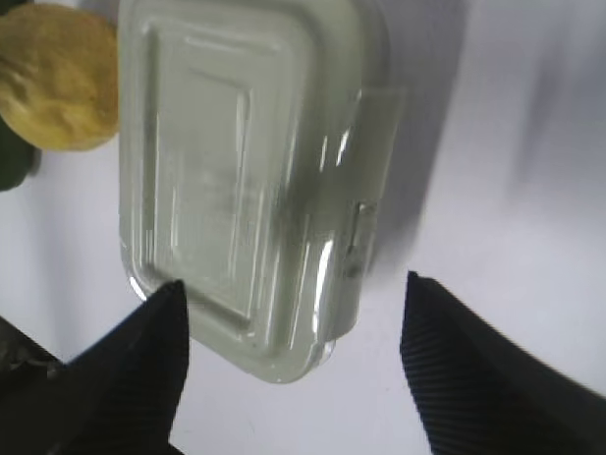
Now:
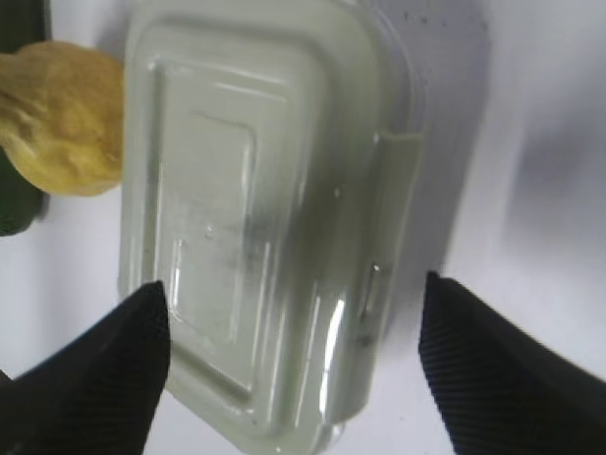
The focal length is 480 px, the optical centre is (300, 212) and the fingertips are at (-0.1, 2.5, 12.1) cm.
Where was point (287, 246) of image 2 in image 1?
[280, 195]
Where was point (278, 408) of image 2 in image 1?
[275, 332]
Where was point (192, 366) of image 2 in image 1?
[195, 300]
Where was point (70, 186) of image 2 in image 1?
[64, 142]
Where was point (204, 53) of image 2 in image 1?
[197, 18]
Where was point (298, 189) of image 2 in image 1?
[289, 142]
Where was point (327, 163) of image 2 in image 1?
[315, 118]
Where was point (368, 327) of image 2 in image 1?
[355, 259]
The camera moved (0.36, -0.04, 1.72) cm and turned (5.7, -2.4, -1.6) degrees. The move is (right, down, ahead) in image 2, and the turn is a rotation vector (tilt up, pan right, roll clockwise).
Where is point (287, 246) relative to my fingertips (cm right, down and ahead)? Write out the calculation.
In image 1: (280, 195)
Lens distortion: small
Without the rotation = (280, 195) rotated by (-5.7, 2.4, 1.6) degrees = (300, 243)
Disparity in x = 300 - 287 = 13 px
Pixels from centre = 300 - 300 = 0 px
Depth = (focal length * move right - pixels from centre * move ahead) / disparity = (480 * 0.36 - 0 * 1.72) / 13 = (172.8 - 0) / 13 = 172.8 / 13 = 13.3 cm
Right of the camera = (x - centre x) * depth / focal length = (287 - 300) * 13.3 / 480 = -0.4 cm
Down from the camera = (y - centre y) * depth / focal length = (246 - 212) * 13.3 / 480 = 0.9 cm
From the fingertips = (right, down, depth) - fingertips = (-0.4, 0.9, 13.3) - (-0.1, 2.5, 12.1) = (-0.3, -1.6, 1.2) cm
Is that point where the fingertips would close? no
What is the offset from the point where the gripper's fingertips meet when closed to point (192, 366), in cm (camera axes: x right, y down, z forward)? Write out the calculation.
In image 1: (195, 300)
Lens distortion: small
Without the rotation = (195, 300) rotated by (-5.7, 2.4, 1.6) degrees = (211, 347)
Disparity in x = 211 - 192 = 19 px
Pixels from centre = 211 - 300 = -89 px
Depth = (focal length * move right - pixels from centre * move ahead) / disparity = (480 * 0.36 - (-89) * 1.72) / 19 = (172.8 - (-153.08)) / 19 = 325.88 / 19 = 17.2 cm
Right of the camera = (x - centre x) * depth / focal length = (192 - 300) * 17.2 / 480 = -3.9 cm
Down from the camera = (y - centre y) * depth / focal length = (366 - 212) * 17.2 / 480 = 5.5 cm
From the fingertips = (right, down, depth) - fingertips = (-3.9, 5.5, 17.2) - (-0.1, 2.5, 12.1) = (-3.8, 3.0, 5.1) cm
Is that point where the fingertips would close? no
